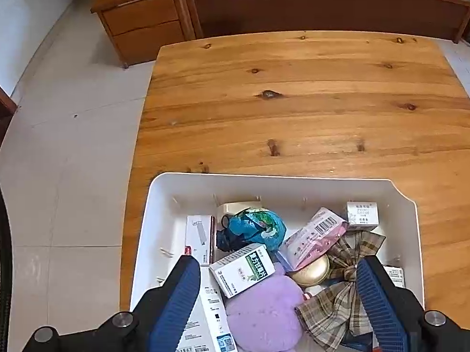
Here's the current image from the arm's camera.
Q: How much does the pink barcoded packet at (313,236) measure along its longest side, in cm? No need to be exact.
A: approximately 8 cm
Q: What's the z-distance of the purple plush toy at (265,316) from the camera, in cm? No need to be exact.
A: approximately 27 cm
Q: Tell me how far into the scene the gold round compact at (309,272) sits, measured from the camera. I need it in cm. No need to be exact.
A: approximately 32 cm
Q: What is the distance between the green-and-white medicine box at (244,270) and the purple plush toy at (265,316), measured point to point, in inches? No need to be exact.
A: approximately 2 in
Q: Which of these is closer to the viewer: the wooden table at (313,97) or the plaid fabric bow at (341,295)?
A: the plaid fabric bow
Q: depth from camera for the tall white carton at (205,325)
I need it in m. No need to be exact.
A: approximately 0.26 m
